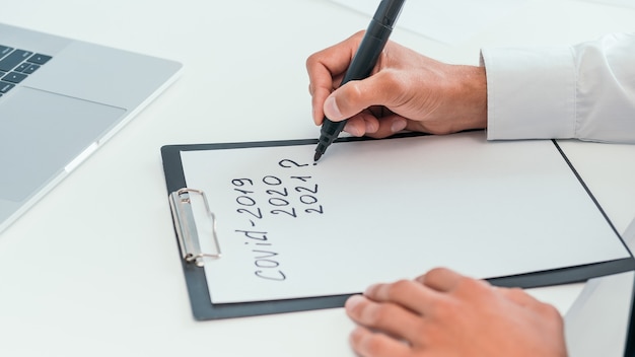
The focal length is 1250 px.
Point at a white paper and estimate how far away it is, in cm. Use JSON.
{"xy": [392, 214], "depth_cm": 91.8}
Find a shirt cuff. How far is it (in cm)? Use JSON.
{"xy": [530, 93], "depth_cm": 104.8}
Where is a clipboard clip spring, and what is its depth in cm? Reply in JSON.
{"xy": [191, 226], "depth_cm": 89.2}
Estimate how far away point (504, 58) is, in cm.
105.2
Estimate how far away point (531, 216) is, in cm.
92.9
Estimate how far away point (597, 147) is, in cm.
103.4
